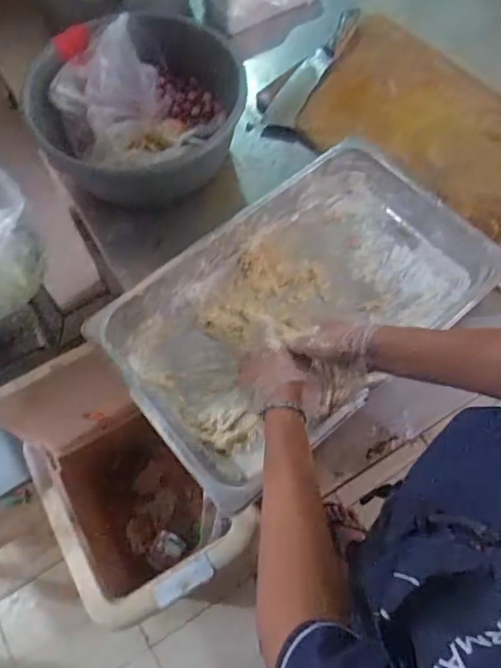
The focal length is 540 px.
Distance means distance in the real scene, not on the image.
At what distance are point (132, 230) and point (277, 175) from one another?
27.9 centimetres

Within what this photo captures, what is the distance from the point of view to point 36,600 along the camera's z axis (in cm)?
142.2

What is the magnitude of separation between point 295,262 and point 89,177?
0.341 metres

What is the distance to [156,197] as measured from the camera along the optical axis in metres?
0.902

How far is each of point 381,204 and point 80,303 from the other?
1044 millimetres

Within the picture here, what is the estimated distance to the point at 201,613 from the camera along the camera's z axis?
1.381m

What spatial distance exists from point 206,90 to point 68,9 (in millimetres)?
285

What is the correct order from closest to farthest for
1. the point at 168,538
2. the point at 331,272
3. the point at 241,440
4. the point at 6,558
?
the point at 241,440
the point at 331,272
the point at 168,538
the point at 6,558

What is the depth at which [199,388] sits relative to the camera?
2.505 ft

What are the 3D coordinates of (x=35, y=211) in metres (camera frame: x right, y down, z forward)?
(-0.539, -0.307, 1.335)

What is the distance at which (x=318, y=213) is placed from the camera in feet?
2.868

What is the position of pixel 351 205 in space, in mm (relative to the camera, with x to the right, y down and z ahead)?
(165, -211, 881)

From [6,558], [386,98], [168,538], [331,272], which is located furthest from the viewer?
[6,558]

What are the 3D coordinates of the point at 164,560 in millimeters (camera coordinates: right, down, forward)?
(-189, 499, 1209)

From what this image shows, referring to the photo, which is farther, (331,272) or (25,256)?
(331,272)

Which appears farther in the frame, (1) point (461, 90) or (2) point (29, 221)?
(2) point (29, 221)

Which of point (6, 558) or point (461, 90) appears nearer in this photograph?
point (461, 90)

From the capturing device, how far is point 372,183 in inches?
34.51

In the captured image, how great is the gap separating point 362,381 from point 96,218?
0.521 meters

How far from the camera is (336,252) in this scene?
0.847 metres

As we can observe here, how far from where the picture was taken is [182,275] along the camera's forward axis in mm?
801

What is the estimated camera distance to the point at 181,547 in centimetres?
124.4

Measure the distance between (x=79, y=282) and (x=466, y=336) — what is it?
1.220 metres
